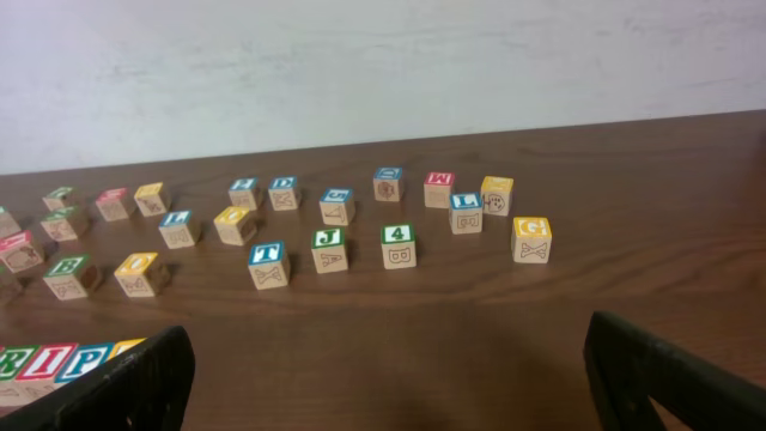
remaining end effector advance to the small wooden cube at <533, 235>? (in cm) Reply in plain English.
The forward offset of the small wooden cube at <533, 235> from the gripper's fingertips along the approach axis is 22.9 cm.
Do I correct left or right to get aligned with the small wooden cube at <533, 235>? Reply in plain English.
To bring the tool in line with the small wooden cube at <533, 235>, nudge it right.
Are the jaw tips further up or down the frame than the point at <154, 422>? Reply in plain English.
The jaw tips are further up in the frame.
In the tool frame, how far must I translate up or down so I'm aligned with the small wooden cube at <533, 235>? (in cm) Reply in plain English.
In the gripper's frame, the vertical correction needed to align with the small wooden cube at <533, 235> is 8.6 cm down.
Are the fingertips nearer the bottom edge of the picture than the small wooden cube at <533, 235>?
Yes.
